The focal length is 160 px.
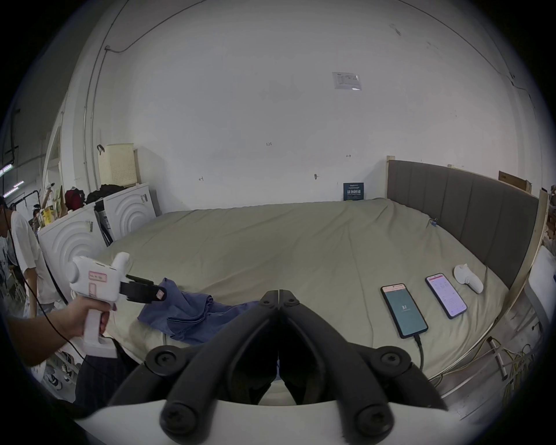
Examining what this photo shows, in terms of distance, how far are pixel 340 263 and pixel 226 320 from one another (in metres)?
0.376

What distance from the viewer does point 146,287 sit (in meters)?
0.250

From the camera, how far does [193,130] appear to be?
1.161 metres

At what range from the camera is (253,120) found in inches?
43.26

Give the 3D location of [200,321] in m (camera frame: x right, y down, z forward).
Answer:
(-0.156, 0.200, 0.270)

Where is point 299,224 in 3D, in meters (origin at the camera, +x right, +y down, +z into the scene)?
(0.106, 0.008, 0.804)

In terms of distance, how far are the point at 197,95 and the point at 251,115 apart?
0.579 m

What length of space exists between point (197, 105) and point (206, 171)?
612mm

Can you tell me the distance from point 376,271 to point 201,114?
1580 mm

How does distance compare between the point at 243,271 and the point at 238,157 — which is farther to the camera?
the point at 238,157

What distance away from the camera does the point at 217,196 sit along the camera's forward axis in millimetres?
1364

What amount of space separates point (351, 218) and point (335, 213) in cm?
12.7

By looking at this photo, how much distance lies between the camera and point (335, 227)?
0.720 m

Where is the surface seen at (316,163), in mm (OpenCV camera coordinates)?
(290, -448, 1176)

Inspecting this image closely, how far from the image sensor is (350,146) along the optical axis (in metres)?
1.090

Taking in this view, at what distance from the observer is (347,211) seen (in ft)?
2.920

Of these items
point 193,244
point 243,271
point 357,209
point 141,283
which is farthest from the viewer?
point 357,209

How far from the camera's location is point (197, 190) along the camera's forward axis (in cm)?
136.7

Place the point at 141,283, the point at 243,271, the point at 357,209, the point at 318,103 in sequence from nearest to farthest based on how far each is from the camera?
the point at 141,283
the point at 243,271
the point at 357,209
the point at 318,103

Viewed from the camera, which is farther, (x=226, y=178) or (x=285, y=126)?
(x=226, y=178)

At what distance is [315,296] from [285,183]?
100.1 cm

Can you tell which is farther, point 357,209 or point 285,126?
point 285,126

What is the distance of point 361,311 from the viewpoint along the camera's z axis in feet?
1.040
